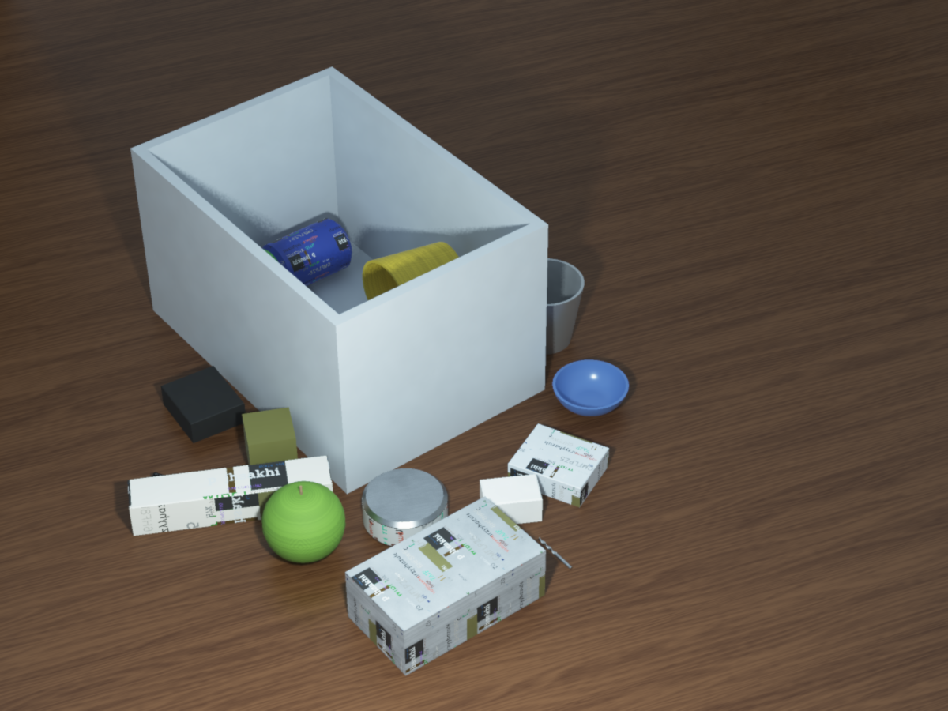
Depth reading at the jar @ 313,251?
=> The depth is 2.27 meters.
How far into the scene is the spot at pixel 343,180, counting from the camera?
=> The spot at pixel 343,180 sits about 2.33 meters away.
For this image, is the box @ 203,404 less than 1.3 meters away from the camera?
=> No
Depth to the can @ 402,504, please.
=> I'd say 1.99 meters.
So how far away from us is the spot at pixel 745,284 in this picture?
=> I'd estimate 2.31 meters.
